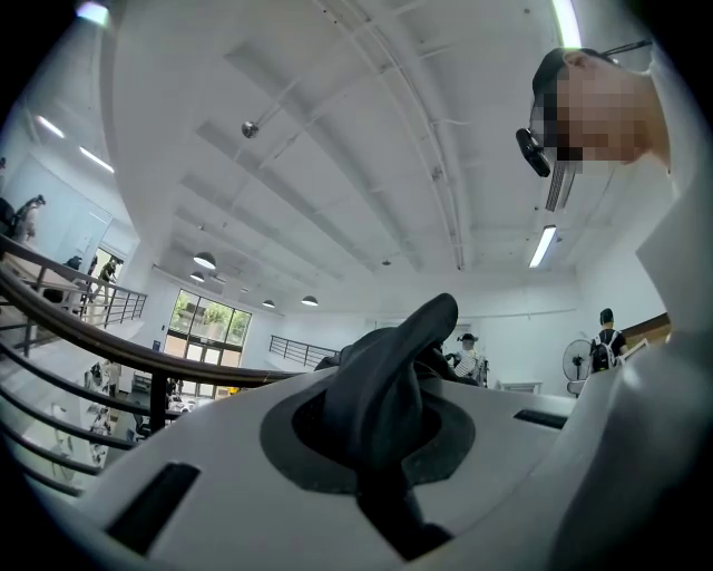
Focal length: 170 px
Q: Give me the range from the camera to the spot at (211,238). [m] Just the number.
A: 4.02
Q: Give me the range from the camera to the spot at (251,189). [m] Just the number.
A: 2.77
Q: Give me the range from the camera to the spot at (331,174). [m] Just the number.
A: 2.46
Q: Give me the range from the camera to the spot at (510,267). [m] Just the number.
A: 3.32
